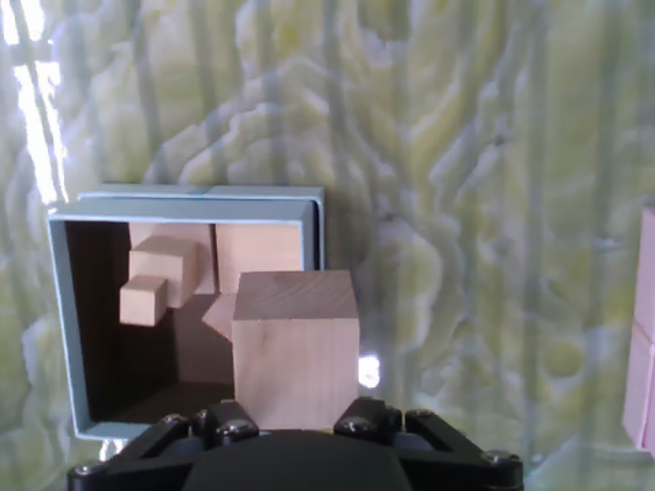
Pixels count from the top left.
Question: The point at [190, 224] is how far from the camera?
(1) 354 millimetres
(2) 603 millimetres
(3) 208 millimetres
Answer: 1

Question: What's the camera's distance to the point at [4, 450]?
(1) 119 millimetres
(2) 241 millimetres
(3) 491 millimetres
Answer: 3

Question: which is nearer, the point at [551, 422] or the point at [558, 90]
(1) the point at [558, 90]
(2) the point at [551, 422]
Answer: 1

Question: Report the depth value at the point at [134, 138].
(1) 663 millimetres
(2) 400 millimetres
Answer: 2

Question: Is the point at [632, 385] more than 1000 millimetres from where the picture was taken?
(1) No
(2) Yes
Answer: 1

